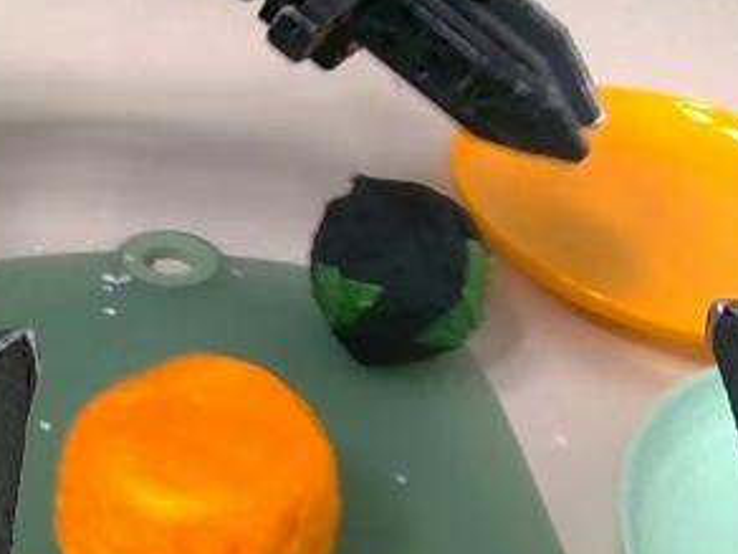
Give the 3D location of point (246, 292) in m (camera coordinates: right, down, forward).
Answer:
(-0.044, 0.005, 0.351)

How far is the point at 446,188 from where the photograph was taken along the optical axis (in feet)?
1.44

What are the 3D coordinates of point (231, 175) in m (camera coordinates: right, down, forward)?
(-0.058, -0.043, 0.417)

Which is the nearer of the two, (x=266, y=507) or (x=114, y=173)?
(x=266, y=507)

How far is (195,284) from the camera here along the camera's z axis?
35.0 cm

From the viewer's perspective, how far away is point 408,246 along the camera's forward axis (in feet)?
1.01

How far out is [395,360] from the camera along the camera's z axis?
32.5 centimetres

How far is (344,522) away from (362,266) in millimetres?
76

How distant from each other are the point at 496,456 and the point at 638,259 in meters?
0.14

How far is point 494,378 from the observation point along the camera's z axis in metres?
0.34

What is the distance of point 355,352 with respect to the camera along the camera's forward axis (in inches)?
12.67

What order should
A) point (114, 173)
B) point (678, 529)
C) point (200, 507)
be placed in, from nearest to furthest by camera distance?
point (200, 507), point (678, 529), point (114, 173)

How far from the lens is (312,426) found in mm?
231

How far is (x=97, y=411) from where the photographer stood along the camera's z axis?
8.78 inches

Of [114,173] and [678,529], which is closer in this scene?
[678,529]

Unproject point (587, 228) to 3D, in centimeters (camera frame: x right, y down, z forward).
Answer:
(9.1, -2.0, 43.0)

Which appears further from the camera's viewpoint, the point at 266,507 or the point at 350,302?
the point at 350,302

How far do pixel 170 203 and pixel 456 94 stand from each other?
0.458ft

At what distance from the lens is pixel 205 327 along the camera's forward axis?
1.088ft

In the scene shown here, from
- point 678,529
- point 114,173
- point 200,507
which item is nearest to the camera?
point 200,507

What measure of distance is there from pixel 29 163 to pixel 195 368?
201 mm

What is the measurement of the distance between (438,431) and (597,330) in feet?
0.30
